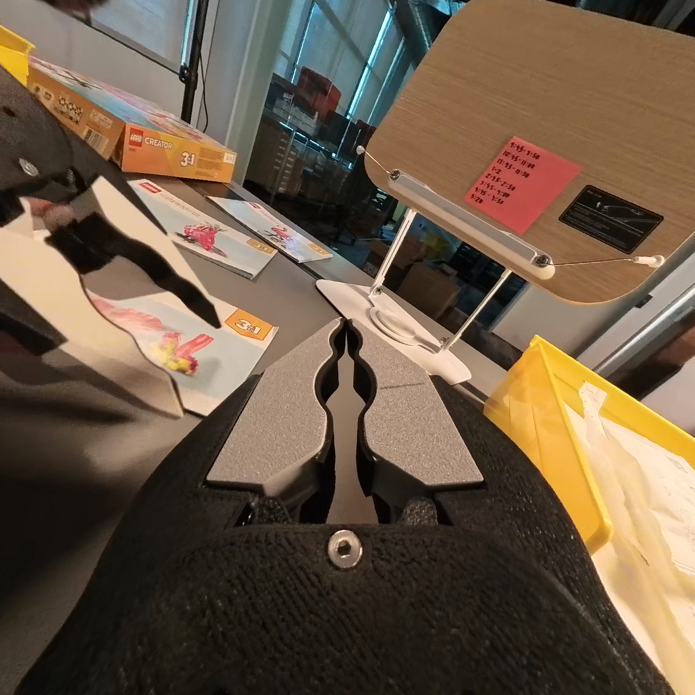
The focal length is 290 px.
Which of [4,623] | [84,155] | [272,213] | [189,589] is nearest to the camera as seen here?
[189,589]

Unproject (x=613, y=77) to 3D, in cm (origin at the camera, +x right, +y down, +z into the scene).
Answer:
(25.4, -25.8, 27.9)

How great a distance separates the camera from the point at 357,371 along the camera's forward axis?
0.106 m

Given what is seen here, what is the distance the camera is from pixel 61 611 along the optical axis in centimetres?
9.7

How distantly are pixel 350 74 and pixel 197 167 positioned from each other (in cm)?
532.2

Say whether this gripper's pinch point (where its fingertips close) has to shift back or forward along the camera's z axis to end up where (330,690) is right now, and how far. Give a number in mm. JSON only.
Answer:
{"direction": "back", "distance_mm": 116}

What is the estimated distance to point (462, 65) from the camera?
338 millimetres

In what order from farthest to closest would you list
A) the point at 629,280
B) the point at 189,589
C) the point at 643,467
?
the point at 629,280
the point at 643,467
the point at 189,589

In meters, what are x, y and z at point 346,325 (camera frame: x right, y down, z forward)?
(0.000, -0.010, 0.132)

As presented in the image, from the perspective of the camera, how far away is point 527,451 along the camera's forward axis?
0.190 meters

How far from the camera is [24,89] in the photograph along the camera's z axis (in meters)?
0.119

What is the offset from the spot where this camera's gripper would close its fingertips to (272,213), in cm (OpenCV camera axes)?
(-15.7, -26.8, 45.6)

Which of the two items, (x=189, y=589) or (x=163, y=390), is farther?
(x=163, y=390)

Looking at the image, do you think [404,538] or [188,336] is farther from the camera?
[188,336]

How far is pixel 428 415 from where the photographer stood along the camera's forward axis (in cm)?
8.1

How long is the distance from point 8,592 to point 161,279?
0.144 metres

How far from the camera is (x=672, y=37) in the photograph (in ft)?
0.859

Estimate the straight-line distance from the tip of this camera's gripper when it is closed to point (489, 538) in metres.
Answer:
0.113

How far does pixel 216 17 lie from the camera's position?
2.589 meters

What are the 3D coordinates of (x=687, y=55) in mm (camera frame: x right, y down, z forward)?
(300, -257, 257)

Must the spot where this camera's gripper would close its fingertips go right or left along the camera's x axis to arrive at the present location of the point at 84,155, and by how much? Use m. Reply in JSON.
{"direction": "left", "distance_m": 0.128}

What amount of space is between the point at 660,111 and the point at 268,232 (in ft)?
1.541

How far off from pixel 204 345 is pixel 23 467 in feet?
0.378

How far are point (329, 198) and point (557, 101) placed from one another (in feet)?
14.329

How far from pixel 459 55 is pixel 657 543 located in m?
0.482

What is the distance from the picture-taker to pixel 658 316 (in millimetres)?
3023
